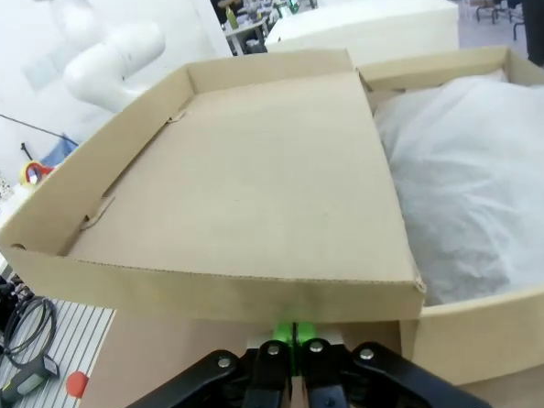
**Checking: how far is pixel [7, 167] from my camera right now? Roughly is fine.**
around 1.89 meters

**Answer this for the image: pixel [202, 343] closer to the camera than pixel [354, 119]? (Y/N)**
N

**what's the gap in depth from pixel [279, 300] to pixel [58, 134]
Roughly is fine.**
around 1.85 meters

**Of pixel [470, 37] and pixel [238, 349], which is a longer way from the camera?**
pixel [470, 37]

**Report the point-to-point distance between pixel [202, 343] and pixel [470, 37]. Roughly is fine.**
around 4.15 meters

